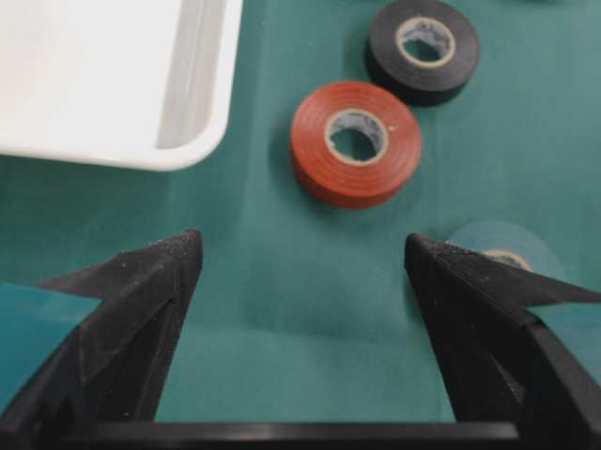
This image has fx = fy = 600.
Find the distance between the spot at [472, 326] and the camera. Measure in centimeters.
~12.3 centimeters

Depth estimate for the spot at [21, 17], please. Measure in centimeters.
~35.1 centimeters

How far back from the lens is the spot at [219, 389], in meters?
~0.287 meters

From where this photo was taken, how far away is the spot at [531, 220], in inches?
~13.4 inches

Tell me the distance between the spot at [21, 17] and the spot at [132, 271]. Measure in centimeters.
~29.4 centimeters

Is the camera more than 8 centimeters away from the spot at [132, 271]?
Yes

